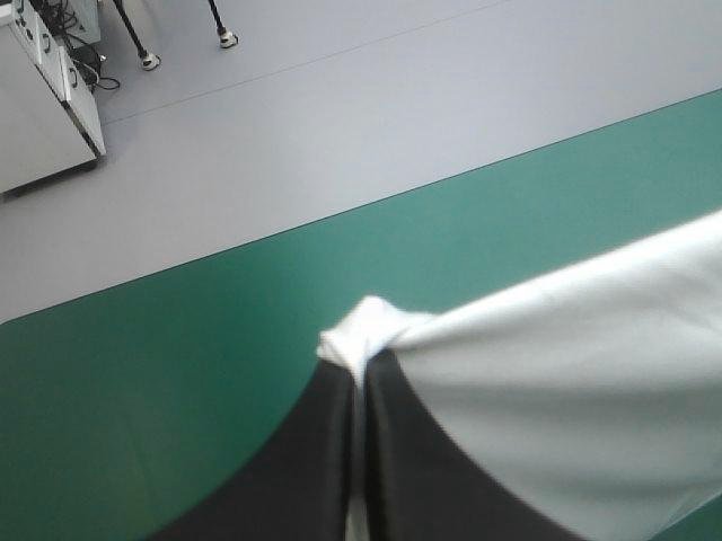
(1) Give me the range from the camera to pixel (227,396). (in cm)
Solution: 56.5
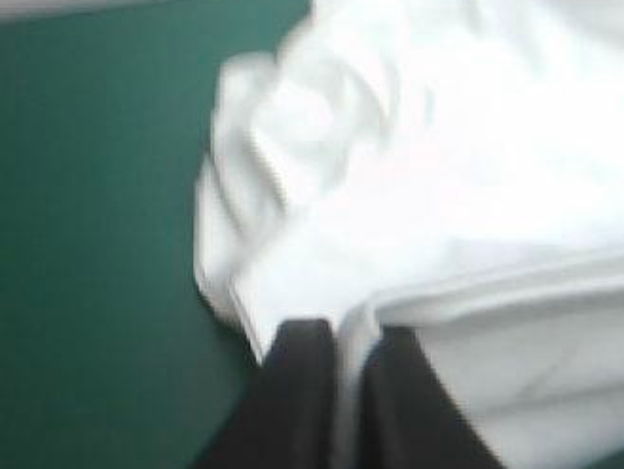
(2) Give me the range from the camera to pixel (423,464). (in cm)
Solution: 8.5
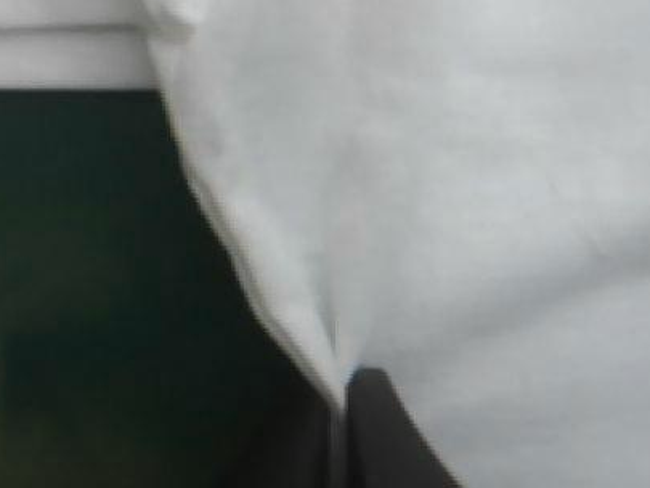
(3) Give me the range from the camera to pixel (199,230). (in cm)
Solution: 12.2
